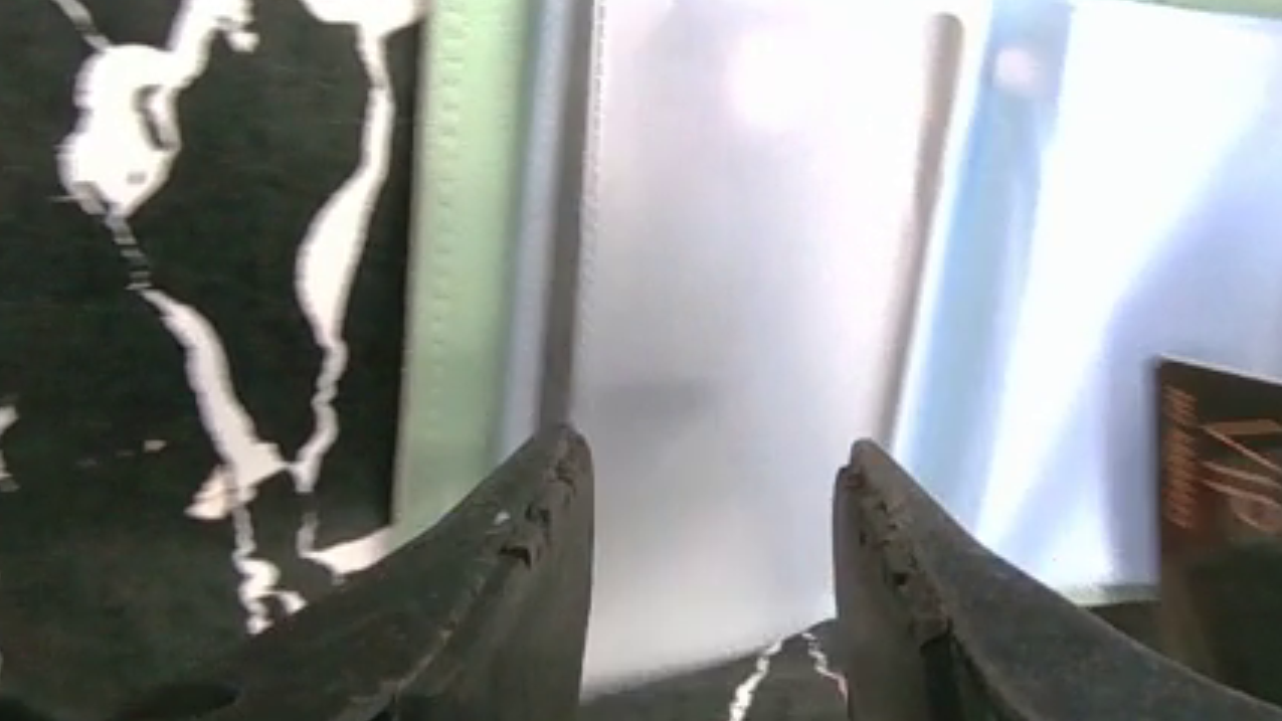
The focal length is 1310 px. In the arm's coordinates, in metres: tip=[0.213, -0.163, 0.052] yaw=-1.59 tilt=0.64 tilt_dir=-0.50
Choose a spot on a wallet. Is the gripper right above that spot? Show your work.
Wallet: pixel (472, 176)
Spot straight below the gripper: (632, 365)
Gap right in the image ≈ -0.020 m
Gap up in the image ≈ 0.028 m
Image right, in the arm's axes = (cos(yaw), sin(yaw)) = (cos(-1.59), sin(-1.59)) = (-0.019, -1.000)
Image up, in the arm's axes = (-sin(yaw), cos(yaw)) = (1.000, -0.019)
Move = gap right × image right + gap up × image up = -0.020 × (-0.019, -1.000) + 0.028 × (1.000, -0.019) = (0.028, 0.019) m
New position = tip + move = (0.213, -0.163) + (0.028, 0.019) = (0.241, -0.144) m
Distance to move = √(0.028² + 0.019²) = 0.034 m
Lined up (within 0.02 m)? 0.034 ≥ 0.02, so no
